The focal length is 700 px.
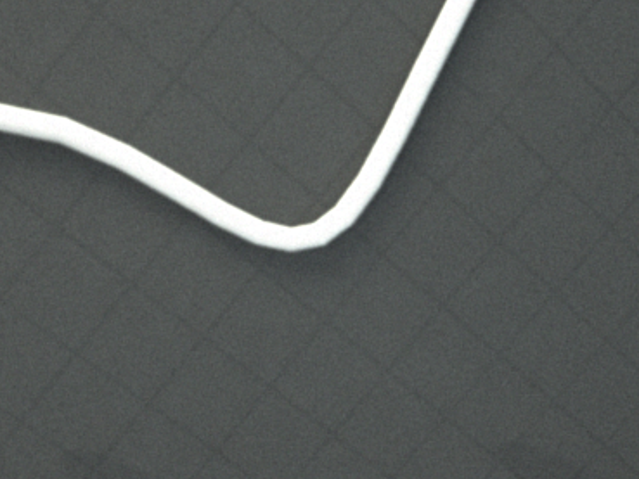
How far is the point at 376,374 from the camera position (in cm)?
15.6

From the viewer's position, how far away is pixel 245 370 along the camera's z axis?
0.488 feet

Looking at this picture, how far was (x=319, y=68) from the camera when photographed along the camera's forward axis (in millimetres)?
142

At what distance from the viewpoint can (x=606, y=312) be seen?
0.167 m

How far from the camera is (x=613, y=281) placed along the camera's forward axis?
0.166 m

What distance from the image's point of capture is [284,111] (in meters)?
0.142

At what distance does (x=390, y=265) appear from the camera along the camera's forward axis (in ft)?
0.501

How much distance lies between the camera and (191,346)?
0.476ft

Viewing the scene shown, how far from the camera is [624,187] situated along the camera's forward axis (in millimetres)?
163
